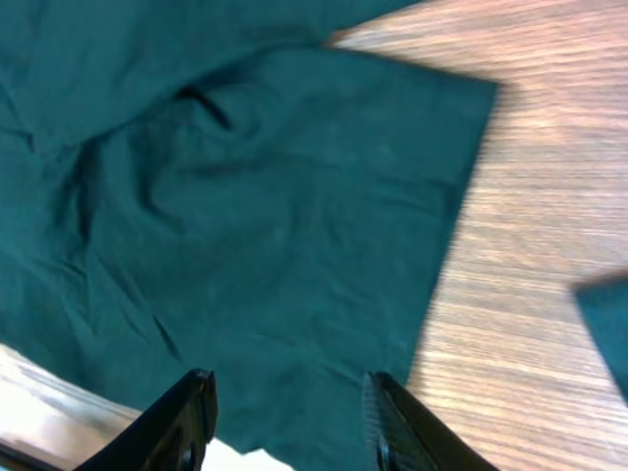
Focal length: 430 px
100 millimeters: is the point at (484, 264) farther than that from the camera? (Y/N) Y
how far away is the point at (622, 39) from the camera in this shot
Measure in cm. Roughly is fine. 18 centimeters
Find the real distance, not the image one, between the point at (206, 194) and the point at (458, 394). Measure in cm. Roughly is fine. 20 centimeters
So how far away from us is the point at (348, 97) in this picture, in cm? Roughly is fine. 22 centimeters
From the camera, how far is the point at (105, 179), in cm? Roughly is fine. 31 centimeters
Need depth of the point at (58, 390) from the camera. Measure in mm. 431 millimeters
